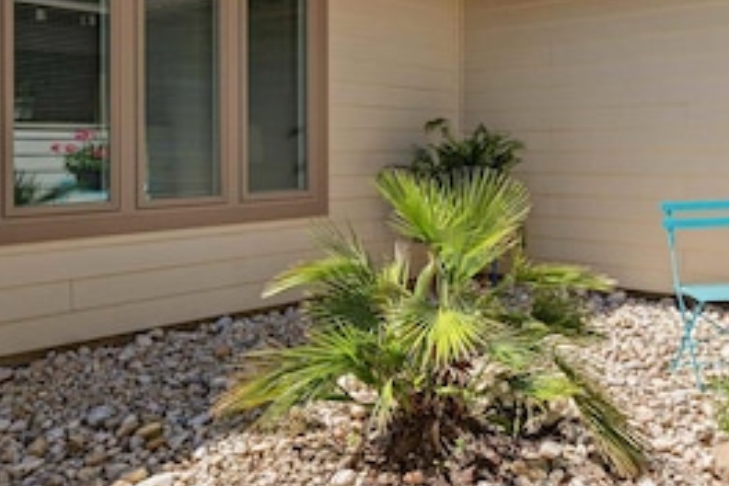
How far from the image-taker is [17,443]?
11.7 feet

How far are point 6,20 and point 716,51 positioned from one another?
4.23 metres

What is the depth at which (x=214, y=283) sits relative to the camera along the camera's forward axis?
532cm

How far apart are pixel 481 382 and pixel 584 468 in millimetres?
470

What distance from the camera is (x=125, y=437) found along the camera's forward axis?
11.7ft

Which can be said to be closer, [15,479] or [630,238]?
[15,479]

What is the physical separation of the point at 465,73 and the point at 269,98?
195 centimetres

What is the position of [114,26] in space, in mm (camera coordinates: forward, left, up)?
(4762, 1362, 1240)

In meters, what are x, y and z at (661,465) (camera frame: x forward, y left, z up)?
(2.92, -1.10, -0.81)

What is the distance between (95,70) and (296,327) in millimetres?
1854

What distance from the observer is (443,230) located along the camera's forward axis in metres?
2.97

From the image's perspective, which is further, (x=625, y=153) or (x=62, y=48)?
(x=625, y=153)

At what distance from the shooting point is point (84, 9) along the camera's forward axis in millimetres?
4672

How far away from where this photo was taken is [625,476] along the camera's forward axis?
2.81 m

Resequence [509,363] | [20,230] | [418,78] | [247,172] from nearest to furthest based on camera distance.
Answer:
[509,363]
[20,230]
[247,172]
[418,78]

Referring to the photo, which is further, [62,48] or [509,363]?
[62,48]

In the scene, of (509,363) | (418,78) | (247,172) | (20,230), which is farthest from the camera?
(418,78)

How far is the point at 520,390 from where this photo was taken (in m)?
2.93

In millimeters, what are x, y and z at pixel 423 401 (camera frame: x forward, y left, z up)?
(2907, -230, -545)

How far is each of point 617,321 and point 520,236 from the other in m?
1.65

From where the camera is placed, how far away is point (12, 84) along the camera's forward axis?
4.46m

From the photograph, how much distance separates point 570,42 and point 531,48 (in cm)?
36

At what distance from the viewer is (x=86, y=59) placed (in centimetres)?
470
